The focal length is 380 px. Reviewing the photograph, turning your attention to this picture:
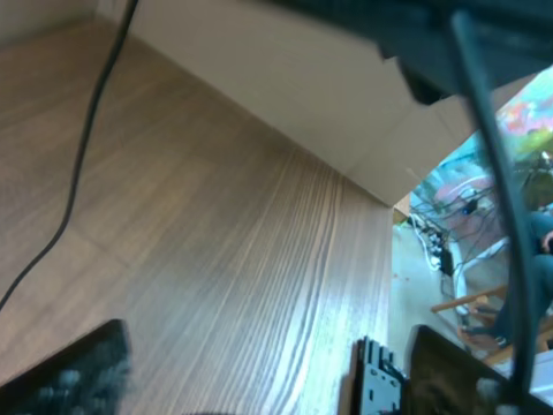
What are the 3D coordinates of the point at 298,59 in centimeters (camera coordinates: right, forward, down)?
(4.4, 72.6, -28.8)

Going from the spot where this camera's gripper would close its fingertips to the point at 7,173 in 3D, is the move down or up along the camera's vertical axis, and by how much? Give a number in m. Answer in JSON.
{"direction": "up", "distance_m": 0.077}

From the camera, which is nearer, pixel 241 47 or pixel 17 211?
pixel 17 211

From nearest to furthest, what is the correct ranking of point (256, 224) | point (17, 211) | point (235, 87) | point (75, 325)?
point (75, 325)
point (17, 211)
point (256, 224)
point (235, 87)

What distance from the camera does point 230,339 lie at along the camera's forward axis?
485 mm

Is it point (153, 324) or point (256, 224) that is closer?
point (153, 324)

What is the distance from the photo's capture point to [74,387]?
6.9 centimetres

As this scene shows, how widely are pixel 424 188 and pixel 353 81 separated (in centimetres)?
187.8

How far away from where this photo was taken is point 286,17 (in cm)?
68.6

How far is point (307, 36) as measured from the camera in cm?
69.6

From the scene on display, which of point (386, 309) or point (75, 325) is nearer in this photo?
point (75, 325)

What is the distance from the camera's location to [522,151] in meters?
2.157

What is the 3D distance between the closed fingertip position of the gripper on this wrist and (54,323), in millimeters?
392

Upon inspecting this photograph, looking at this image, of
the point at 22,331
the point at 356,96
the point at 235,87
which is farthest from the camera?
the point at 235,87

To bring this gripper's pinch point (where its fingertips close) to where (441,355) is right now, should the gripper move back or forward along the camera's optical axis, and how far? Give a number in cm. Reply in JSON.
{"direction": "back", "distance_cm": 1.7}

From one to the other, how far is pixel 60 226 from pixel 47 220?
1.6cm

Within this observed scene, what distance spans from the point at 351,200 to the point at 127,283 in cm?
51.6

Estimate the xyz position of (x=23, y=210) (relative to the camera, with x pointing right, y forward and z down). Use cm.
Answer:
(-31.0, 45.2, 0.4)

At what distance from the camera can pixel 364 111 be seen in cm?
75.7

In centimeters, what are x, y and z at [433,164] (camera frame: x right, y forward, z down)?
(33.1, 78.8, -9.1)

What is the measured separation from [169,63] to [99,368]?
811mm

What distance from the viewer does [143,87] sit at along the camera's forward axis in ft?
2.305

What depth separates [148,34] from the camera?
773mm

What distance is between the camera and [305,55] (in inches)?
28.26

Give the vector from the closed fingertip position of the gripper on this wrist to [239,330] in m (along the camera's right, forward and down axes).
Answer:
(-0.049, 0.404, 0.130)

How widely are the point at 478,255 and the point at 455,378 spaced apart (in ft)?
8.559

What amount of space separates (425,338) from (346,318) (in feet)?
1.790
